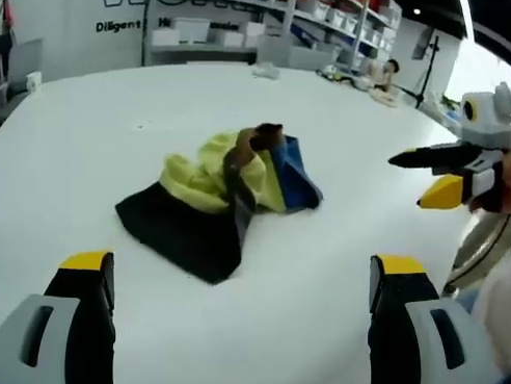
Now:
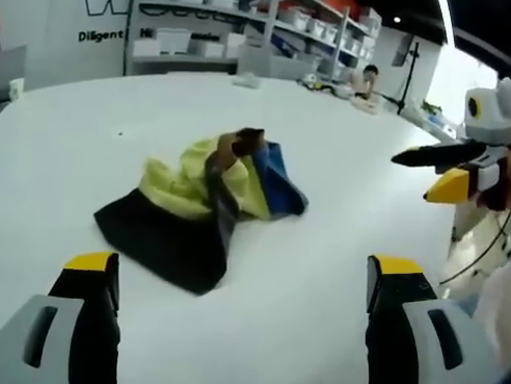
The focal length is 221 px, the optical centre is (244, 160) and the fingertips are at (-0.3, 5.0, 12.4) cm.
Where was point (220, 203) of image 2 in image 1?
[237, 198]
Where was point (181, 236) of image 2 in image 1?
[199, 229]
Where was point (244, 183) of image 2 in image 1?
[261, 178]
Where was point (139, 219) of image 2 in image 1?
[159, 211]
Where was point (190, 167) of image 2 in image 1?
[209, 162]
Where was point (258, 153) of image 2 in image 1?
[276, 148]
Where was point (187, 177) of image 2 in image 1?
[206, 172]
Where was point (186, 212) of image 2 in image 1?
[204, 206]
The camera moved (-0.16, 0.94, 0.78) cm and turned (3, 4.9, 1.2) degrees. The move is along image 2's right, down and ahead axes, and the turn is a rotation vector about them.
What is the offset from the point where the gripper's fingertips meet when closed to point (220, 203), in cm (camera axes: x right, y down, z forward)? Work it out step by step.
Match in image 1: (237, 198)
Lens distortion: small
Without the rotation = (237, 198) rotated by (-3, -4.9, -1.2) degrees = (219, 211)
Disparity in y = 211 - 203 = 8 px, too small to triangulate
Depth ~ 21.8 cm
Right of the camera = (x - centre x) * depth / focal length = (220 - 244) * 21.8 / 221 = -2.4 cm
Down from the camera = (y - centre y) * depth / focal length = (203 - 160) * 21.8 / 221 = 4.2 cm
From the fingertips = (right, down, depth) - fingertips = (-2.4, 4.2, 21.8) - (-0.3, 5.0, 12.4) = (-2.1, -0.8, 9.4) cm
Would closing now pinch that exact spot? no
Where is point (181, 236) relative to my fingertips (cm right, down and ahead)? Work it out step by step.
Match in image 1: (199, 229)
Lens distortion: small
Without the rotation = (199, 229) rotated by (-3, -4.9, -1.2) degrees = (180, 245)
Disparity in y = 245 - 236 = 9 px, too small to triangulate
Depth ~ 22.4 cm
Right of the camera ~ -6.9 cm
Down from the camera ~ 8.3 cm
From the fingertips = (right, down, depth) - fingertips = (-6.9, 8.3, 22.4) - (-0.3, 5.0, 12.4) = (-6.6, 3.3, 10.0) cm
Would closing now pinch that exact spot? no
